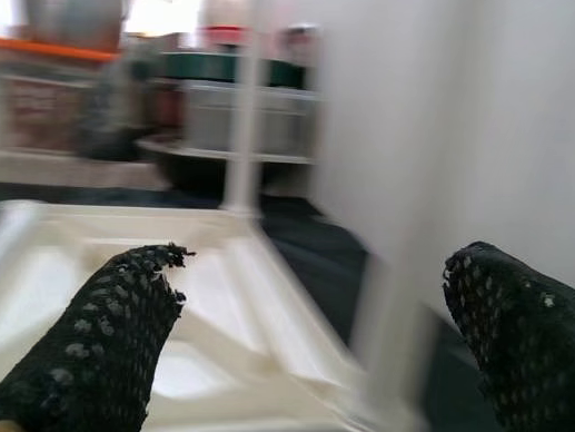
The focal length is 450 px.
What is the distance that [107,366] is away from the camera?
0.064 meters

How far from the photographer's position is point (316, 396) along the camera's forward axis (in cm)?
31.1

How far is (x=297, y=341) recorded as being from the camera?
38.3 cm

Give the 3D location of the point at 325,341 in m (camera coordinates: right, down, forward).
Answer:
(0.033, 0.109, 0.387)

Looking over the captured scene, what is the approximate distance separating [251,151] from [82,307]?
25.14 inches

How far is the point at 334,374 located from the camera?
343 millimetres

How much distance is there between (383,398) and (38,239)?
48.3 cm

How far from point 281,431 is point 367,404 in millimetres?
57

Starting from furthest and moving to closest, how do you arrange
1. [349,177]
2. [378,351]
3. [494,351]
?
[349,177], [378,351], [494,351]

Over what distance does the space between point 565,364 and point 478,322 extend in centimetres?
2.1

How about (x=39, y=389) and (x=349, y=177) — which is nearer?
(x=39, y=389)

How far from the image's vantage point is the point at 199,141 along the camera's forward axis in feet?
2.945

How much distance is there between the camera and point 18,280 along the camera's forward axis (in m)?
0.458

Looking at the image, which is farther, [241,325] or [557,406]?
[241,325]

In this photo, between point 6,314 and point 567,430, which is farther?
point 6,314

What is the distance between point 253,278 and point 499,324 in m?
0.431

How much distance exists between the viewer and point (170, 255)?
0.325 ft

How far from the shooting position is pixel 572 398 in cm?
6.5

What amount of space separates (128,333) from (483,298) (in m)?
0.065

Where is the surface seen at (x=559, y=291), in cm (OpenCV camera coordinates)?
(4.5, 1.3, 7.5)

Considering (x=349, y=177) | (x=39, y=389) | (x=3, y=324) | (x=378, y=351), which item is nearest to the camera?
(x=39, y=389)

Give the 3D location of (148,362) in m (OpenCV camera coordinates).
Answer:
(-0.025, 0.026, 0.078)

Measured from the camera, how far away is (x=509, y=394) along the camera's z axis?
78 millimetres
